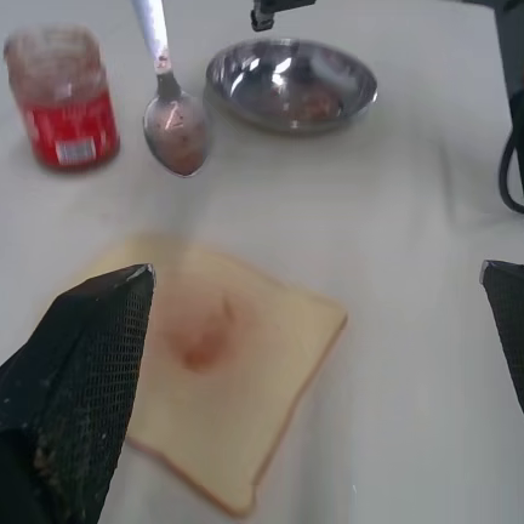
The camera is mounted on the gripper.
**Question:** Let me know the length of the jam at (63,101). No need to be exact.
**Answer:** Approx. 9 centimeters

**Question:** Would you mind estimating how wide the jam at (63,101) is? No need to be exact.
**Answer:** Approx. 6 centimeters

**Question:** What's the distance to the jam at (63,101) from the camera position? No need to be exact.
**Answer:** Approx. 29 centimeters

